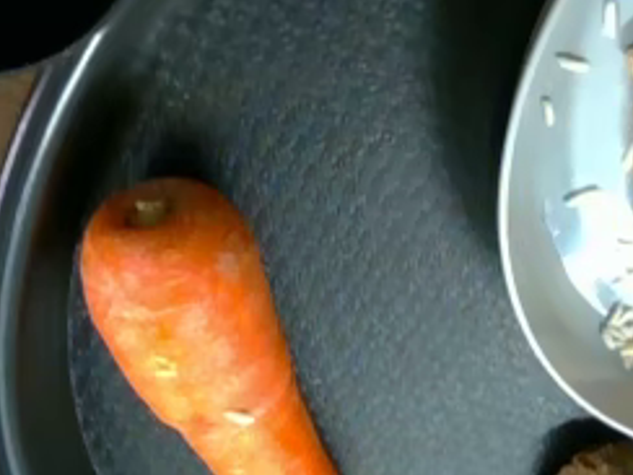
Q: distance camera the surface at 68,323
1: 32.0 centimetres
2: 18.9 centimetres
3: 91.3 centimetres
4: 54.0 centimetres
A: 2: 18.9 centimetres
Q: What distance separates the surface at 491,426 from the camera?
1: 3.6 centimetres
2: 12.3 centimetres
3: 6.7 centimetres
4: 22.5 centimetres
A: 4: 22.5 centimetres
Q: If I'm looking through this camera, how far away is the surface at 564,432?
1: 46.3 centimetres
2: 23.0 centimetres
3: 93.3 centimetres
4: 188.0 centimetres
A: 2: 23.0 centimetres
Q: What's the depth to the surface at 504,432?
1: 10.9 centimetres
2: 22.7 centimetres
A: 2: 22.7 centimetres
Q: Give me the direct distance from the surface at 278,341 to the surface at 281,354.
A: 0.4 centimetres
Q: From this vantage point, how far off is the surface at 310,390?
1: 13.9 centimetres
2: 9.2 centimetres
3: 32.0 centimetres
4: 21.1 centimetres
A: 4: 21.1 centimetres
